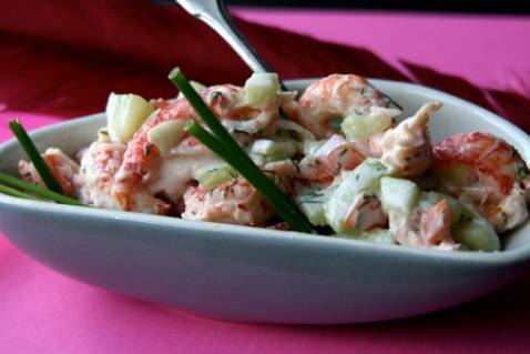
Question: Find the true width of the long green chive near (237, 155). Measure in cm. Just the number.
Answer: 0.6

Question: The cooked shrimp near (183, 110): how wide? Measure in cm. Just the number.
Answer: 1.5

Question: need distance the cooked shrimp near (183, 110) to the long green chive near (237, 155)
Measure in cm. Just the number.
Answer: 3.8

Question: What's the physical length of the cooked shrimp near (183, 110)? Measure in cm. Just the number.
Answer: 5.1

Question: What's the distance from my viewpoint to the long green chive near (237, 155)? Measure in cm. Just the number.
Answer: 41.6

